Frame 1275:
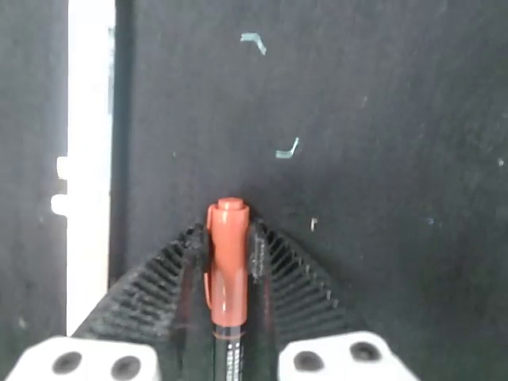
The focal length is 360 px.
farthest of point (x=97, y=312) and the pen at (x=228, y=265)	The pen at (x=228, y=265)
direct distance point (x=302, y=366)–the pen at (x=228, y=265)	5.0 cm
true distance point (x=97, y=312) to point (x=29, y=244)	6.1 cm
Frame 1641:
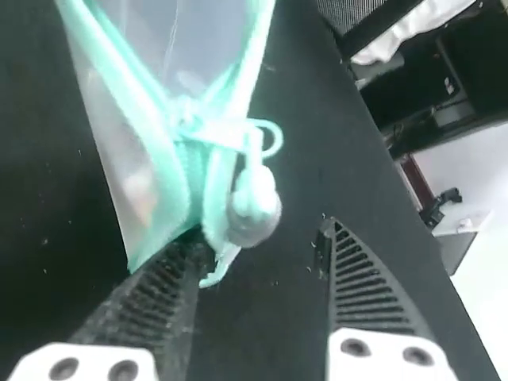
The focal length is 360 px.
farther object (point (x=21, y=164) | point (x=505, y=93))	Point (x=505, y=93)
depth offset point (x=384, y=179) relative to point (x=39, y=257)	22.4 cm
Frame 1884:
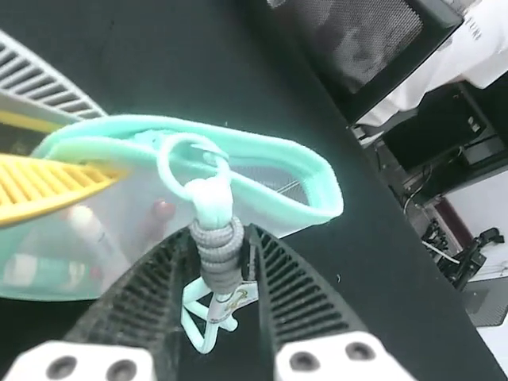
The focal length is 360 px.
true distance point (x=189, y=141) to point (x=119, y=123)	2.5 cm
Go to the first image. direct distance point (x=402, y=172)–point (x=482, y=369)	8.7 cm
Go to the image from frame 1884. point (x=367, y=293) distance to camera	41.8 cm
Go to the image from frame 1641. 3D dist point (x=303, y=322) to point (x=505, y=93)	112.2 cm
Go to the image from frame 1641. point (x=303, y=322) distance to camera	33.6 cm
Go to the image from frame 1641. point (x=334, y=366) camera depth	7.4 cm
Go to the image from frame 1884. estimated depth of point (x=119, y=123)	12.5 cm
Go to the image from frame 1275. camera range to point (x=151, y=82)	11.6 cm
